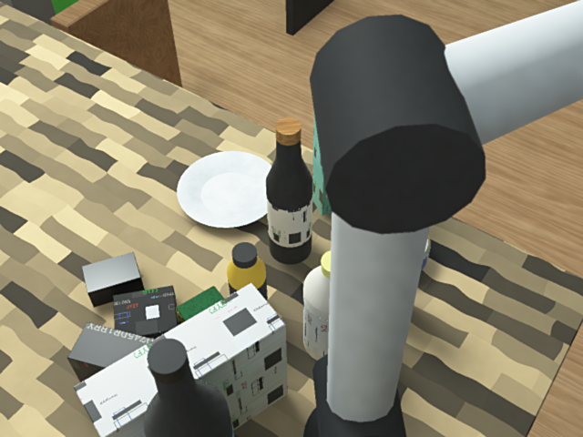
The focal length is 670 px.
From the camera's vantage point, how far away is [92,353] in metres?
0.760

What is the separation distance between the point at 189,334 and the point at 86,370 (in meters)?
0.175

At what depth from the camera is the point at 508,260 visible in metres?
0.930

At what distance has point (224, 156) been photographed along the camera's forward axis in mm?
1046

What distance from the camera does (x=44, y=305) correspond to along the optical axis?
2.921ft

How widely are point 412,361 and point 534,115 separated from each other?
1.581ft

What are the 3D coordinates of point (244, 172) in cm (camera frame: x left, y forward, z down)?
(7.3, 103.6, -7.1)

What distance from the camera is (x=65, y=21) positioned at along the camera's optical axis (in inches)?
69.21

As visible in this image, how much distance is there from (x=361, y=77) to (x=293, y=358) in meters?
0.547

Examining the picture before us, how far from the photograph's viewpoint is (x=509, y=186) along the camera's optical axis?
213.5 centimetres

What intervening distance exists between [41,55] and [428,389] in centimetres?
92.0

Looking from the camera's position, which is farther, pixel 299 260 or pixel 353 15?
pixel 353 15

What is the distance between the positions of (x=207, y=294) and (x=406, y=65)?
0.568 meters

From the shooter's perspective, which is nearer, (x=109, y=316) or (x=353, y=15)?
(x=109, y=316)

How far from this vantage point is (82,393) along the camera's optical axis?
2.081ft

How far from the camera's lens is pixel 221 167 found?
103.9cm

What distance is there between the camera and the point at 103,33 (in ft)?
6.116

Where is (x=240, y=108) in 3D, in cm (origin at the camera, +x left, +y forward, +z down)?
(18.4, 238.8, -39.2)

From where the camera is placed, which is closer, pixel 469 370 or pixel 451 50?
pixel 451 50

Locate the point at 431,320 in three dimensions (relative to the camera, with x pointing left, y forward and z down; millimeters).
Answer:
(-182, 870, 132)

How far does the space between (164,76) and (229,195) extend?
128.2cm

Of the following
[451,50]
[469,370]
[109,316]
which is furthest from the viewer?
[109,316]

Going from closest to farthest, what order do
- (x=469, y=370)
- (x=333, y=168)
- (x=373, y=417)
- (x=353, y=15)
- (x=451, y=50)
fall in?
1. (x=333, y=168)
2. (x=451, y=50)
3. (x=373, y=417)
4. (x=469, y=370)
5. (x=353, y=15)
